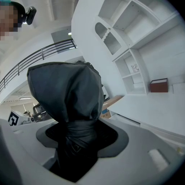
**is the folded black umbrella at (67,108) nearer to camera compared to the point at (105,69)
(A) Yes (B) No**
(A) Yes

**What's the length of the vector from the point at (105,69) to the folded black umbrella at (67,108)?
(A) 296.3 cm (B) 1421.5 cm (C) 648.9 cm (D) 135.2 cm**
(D) 135.2 cm

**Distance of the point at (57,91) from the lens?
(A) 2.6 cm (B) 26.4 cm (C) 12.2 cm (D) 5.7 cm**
(D) 5.7 cm

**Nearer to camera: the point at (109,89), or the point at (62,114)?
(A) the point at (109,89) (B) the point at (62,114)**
(B) the point at (62,114)

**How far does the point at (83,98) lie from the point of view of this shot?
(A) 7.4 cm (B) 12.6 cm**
(A) 7.4 cm

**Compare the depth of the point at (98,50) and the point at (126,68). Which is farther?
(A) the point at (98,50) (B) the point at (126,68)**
(A) the point at (98,50)

